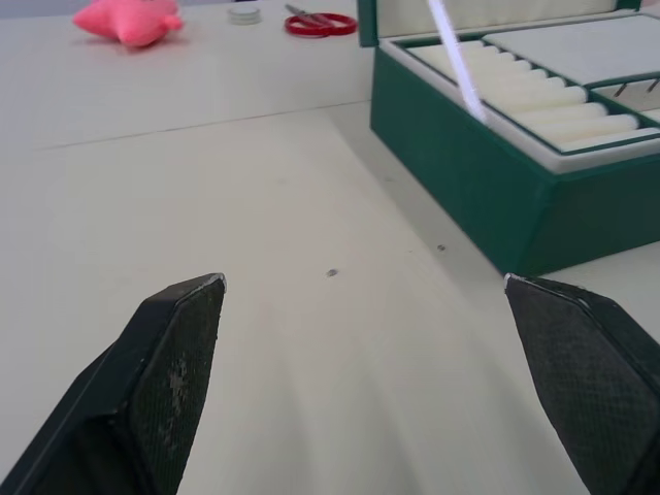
The direct distance between the box at pixel (485, 196) and the spot at pixel (174, 461) works out to 17 cm.
The direct distance between the spot at pixel (395, 311) and the spot at pixel (382, 189) works out to 10 cm.
The direct distance between the spot at pixel (109, 391) and the spot at pixel (342, 456) works out to 10 cm.
The direct distance between the spot at pixel (165, 426) and the spot at pixel (335, 334) works out to 11 cm.
Along the camera's viewing axis, the box at pixel (485, 196) is 19 cm out.
Depth comparison of the spot at pixel (382, 189) and the spot at pixel (165, 426): the farther is the spot at pixel (382, 189).
From where the picture was taken, the spot at pixel (109, 391) is about 6 cm away.
